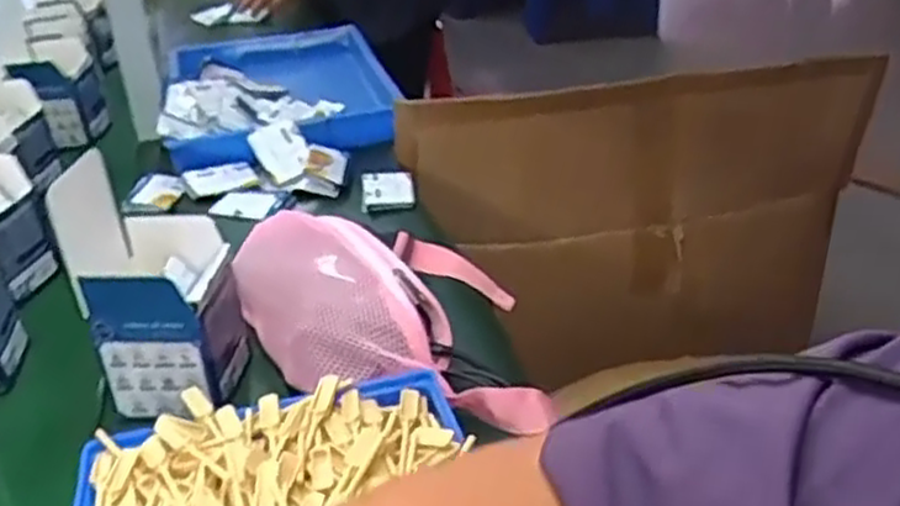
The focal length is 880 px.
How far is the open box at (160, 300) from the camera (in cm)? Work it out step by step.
Opposite edges: (91, 148), (184, 414)
True size: about 20.2 cm
Apparent size = sqrt((184 - 91)^2 + (414 - 148)^2) = 282 px
Distance from the camera = focal length * true size / apparent size = 880 * 20.2 / 282 = 63.0 cm
